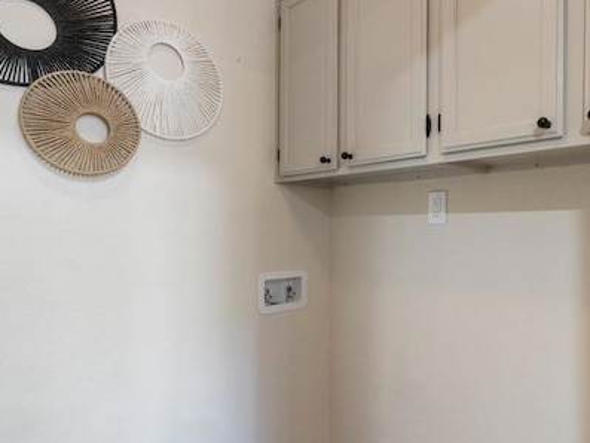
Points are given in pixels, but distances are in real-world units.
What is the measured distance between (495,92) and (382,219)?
2.56ft

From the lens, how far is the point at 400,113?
148cm

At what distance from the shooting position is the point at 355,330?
78.8 inches

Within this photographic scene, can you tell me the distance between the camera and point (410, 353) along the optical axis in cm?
175

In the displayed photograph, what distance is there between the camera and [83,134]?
5.10 ft

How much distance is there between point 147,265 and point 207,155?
476 millimetres

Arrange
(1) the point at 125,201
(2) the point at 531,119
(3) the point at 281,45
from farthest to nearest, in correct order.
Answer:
(3) the point at 281,45 > (1) the point at 125,201 > (2) the point at 531,119

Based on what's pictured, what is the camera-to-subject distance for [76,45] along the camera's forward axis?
5.07 ft

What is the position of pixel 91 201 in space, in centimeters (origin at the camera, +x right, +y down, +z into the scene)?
(-65, -6, 157)

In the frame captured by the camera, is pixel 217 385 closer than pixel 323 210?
Yes

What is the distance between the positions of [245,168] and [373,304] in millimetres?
793

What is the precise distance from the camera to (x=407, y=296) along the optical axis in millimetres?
1770

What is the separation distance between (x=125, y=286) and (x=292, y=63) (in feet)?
3.61

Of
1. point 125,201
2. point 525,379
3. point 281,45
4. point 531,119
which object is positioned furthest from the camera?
point 281,45

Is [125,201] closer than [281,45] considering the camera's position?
Yes

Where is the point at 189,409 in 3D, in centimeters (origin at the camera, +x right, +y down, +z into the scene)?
(-39, 72, 174)

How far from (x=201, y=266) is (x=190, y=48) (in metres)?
0.82

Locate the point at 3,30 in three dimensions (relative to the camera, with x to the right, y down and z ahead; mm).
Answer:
(-822, -544, 1444)

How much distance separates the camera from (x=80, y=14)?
1554mm

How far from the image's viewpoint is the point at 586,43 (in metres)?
1.03

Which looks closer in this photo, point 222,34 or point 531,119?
point 531,119

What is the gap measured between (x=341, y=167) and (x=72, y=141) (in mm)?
886

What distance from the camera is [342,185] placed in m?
2.06
